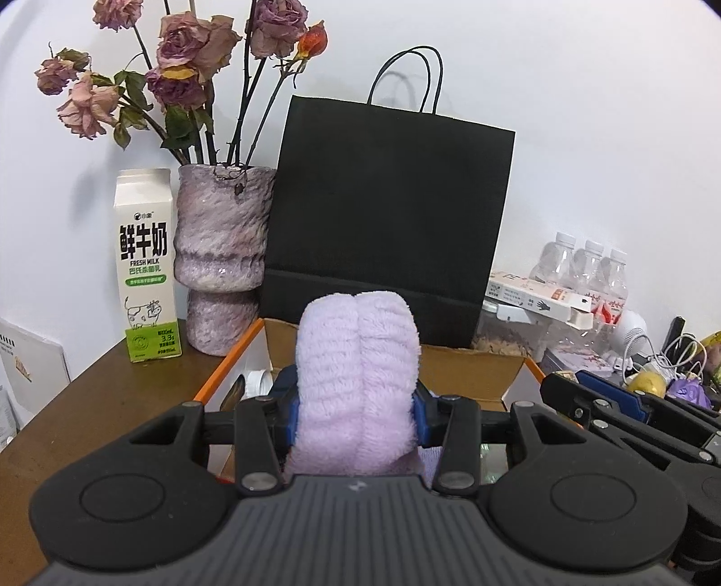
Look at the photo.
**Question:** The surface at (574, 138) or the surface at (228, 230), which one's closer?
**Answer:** the surface at (228, 230)

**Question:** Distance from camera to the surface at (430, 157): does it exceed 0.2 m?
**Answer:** yep

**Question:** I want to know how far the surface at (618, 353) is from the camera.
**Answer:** roughly 0.446 m

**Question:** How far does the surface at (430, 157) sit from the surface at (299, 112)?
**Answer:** roughly 0.147 m

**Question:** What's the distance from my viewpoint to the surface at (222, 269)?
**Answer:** roughly 0.353 m

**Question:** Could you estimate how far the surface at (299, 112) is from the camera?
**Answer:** roughly 0.315 m

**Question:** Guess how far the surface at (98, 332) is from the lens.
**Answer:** roughly 0.530 m

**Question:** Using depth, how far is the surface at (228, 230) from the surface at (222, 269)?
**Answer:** roughly 0.044 m

